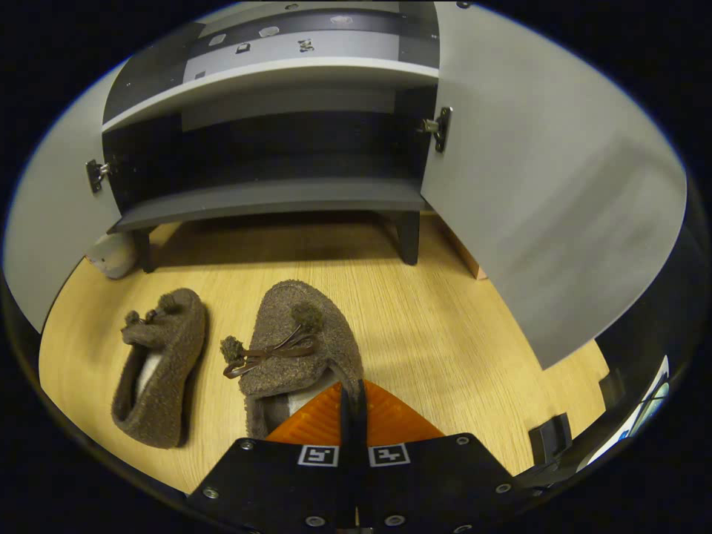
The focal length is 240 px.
Point to the shoe cabinet. It may not be in the frame, in which case answer NOT_FOUND.
(x=274, y=200)
